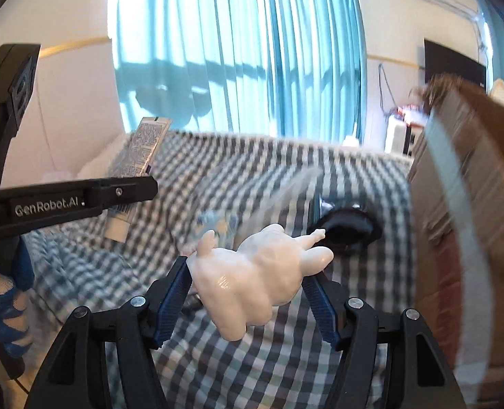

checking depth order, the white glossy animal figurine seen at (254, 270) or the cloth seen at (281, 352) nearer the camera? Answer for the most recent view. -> the white glossy animal figurine
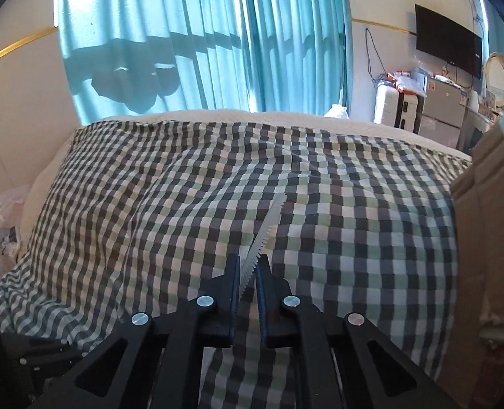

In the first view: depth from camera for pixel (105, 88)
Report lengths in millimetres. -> 556 mm
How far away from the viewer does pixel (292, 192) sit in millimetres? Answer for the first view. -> 258 mm
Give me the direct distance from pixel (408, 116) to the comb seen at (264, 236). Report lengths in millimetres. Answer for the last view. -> 1511 mm
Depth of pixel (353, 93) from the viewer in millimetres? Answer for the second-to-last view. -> 1580 mm
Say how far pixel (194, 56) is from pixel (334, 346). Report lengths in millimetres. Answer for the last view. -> 1345 mm
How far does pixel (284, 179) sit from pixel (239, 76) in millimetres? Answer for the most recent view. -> 1801 mm
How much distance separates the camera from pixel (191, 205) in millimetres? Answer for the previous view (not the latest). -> 315 mm
